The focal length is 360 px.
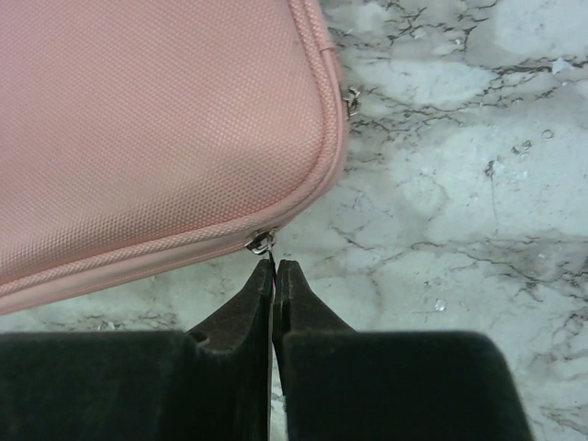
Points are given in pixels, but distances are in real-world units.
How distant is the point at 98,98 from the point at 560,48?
23.2cm

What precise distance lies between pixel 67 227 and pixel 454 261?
0.196 meters

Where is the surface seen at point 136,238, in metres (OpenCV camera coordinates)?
(-0.057, 0.006, 0.130)

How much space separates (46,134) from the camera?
5.24 inches

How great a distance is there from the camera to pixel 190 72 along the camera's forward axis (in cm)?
12.3

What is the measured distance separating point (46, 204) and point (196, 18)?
8.7 cm

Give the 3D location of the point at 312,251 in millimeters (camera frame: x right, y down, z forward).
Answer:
(10, 18, 222)

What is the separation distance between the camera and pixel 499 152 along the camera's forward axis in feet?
0.670

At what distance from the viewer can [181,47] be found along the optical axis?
124 mm

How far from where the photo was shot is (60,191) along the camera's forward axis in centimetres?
13.2

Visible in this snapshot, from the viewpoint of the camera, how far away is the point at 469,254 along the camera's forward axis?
21.1cm

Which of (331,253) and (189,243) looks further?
(331,253)

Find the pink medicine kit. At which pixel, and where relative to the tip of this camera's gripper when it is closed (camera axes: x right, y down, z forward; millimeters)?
(139, 120), offset (-48, -54, -23)

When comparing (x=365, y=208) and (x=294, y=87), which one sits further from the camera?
(x=365, y=208)

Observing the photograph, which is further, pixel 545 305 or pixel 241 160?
pixel 545 305

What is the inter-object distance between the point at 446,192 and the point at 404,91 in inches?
2.48

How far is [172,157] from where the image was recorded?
123 mm

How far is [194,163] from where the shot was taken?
122 mm
